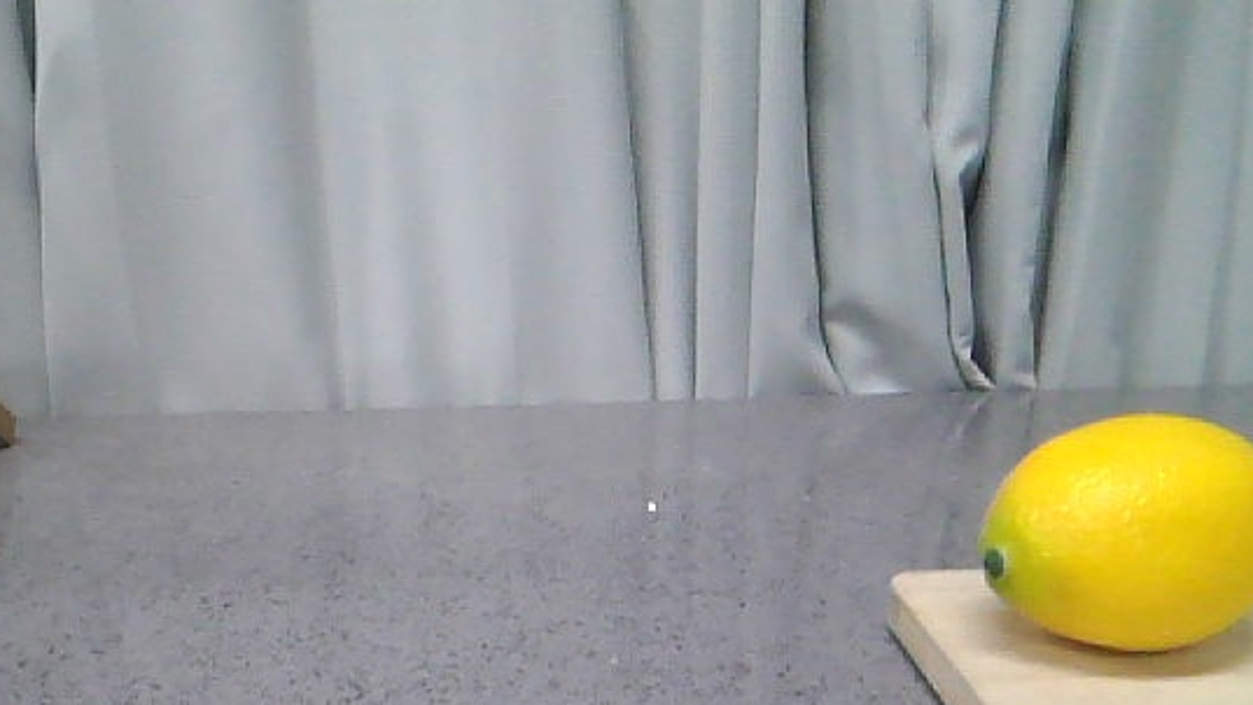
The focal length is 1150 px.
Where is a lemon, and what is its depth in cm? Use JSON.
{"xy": [1128, 535], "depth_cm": 30.2}
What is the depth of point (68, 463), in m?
0.617
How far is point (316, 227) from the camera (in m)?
0.691
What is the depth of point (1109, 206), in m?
0.668
